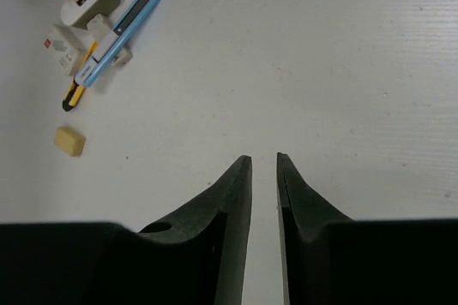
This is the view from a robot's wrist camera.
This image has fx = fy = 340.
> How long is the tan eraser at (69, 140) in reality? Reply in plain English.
The object referred to as the tan eraser at (69, 140) is roughly 3.6 centimetres long.
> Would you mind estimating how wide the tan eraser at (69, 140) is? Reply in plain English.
The width of the tan eraser at (69, 140) is 2.4 centimetres.
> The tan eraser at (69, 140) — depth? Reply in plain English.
In camera coordinates, the tan eraser at (69, 140) has a depth of 36.6 centimetres.
